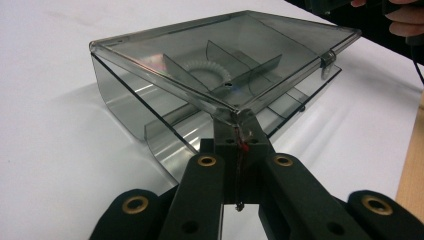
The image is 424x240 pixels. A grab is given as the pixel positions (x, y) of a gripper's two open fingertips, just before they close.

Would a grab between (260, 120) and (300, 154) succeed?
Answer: No

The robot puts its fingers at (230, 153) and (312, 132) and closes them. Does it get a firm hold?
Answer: Yes

